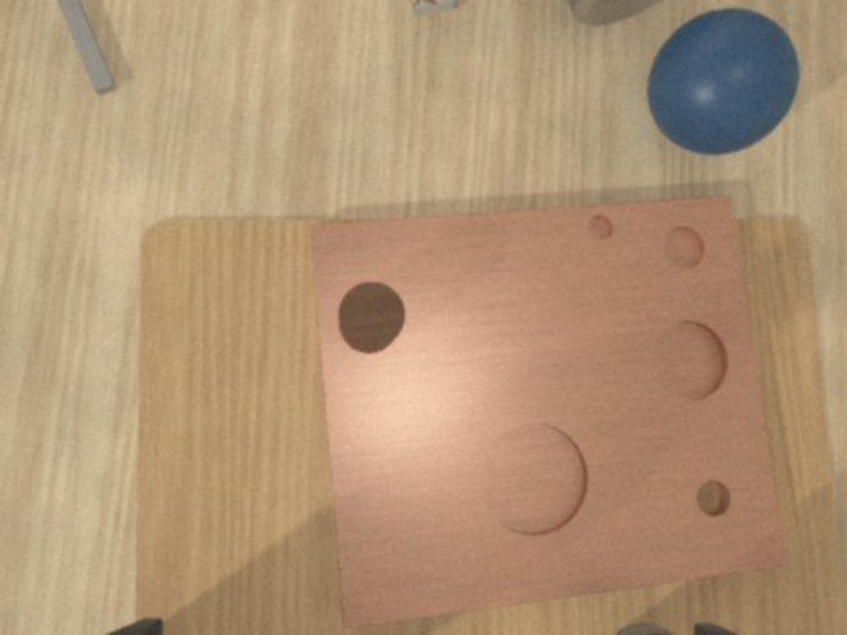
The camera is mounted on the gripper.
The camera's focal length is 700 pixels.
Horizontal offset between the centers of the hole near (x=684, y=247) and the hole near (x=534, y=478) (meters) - 0.136 m
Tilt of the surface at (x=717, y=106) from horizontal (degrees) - 51 deg
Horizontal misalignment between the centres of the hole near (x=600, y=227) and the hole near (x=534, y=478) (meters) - 0.125 m
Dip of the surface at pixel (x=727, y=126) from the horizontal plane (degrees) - 62 deg
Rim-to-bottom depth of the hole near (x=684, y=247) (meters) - 0.005 m
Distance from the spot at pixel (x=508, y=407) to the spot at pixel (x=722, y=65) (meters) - 0.178 m
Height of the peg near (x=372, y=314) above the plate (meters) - 0.035 m
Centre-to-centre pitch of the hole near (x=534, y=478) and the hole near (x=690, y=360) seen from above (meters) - 0.096 m
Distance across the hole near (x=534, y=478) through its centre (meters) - 0.051 m
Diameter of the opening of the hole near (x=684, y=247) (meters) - 0.021 m
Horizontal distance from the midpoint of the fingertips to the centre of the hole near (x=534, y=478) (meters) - 0.074 m
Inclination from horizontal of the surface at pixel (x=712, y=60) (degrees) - 36 deg
